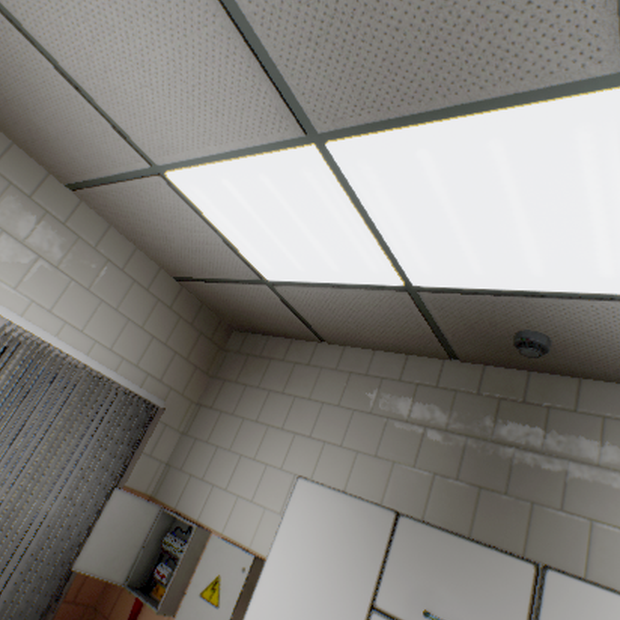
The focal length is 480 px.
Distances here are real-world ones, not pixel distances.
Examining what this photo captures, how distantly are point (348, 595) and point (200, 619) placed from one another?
3.53 ft

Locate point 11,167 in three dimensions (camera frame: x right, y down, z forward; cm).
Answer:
(-175, -84, 275)

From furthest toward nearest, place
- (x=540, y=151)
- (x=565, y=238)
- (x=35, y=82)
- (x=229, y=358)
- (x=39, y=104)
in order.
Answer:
(x=229, y=358) → (x=39, y=104) → (x=35, y=82) → (x=565, y=238) → (x=540, y=151)

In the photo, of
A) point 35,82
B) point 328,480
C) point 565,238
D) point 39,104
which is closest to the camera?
point 565,238

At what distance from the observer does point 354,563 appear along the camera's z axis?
2.27m

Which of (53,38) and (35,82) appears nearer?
(53,38)

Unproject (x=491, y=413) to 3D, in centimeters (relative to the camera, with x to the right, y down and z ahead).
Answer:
(101, 57, 275)

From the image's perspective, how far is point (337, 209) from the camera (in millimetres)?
2112

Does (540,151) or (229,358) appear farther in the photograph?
(229,358)

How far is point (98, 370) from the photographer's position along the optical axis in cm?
315

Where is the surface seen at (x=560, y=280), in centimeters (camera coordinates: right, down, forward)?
(102, -13, 197)

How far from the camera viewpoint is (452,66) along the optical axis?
1323 millimetres

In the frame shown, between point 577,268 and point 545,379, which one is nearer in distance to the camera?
point 577,268

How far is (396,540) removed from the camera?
7.31ft

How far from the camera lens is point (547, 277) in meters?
1.98

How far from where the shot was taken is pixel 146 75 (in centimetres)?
182

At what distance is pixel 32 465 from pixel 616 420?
3.21 m

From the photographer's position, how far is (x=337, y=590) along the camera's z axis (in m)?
2.24

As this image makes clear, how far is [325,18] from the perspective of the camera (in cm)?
133

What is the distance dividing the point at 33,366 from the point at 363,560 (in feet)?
7.02

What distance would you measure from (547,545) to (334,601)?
101 cm

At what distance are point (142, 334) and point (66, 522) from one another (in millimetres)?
1282

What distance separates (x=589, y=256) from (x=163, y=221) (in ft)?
7.35
